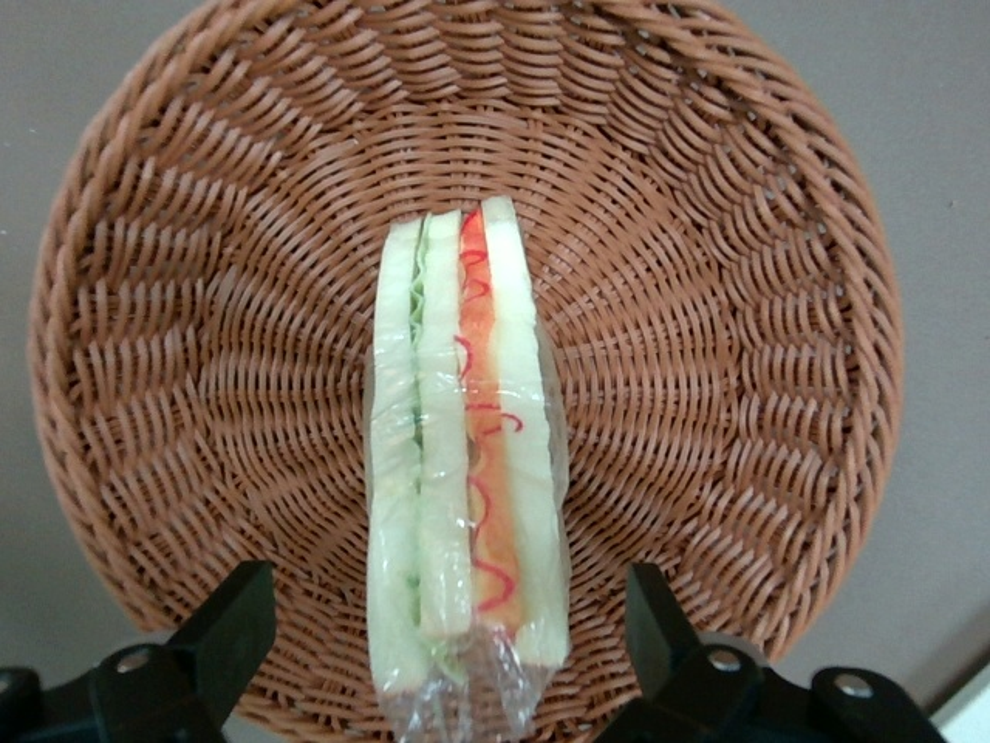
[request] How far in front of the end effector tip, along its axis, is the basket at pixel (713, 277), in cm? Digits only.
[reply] 8.2
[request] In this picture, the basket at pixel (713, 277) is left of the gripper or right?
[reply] right
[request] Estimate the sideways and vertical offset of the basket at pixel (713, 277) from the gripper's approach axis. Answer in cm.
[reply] right 9.6; up 7.9
